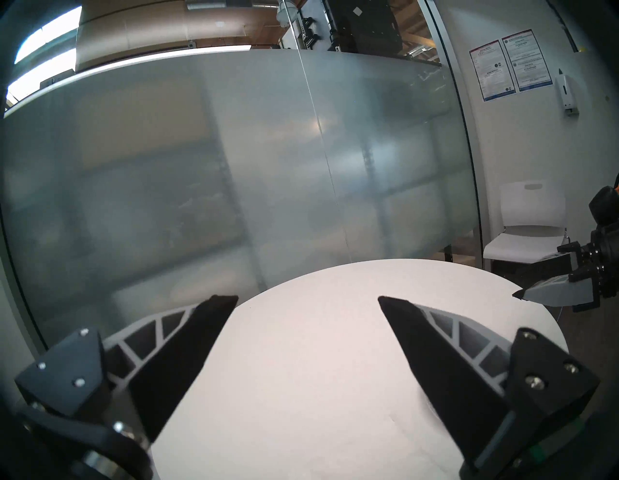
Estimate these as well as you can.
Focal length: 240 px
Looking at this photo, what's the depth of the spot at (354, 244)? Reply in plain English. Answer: 1.21 m or so.
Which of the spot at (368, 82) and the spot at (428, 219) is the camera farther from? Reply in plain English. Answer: The spot at (428, 219), I'd say.
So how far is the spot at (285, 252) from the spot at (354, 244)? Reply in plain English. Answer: Roughly 0.38 m in a straight line.
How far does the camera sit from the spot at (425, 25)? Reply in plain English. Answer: Estimated at 1.67 m.
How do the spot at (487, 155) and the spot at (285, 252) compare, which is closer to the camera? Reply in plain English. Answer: The spot at (285, 252) is closest.
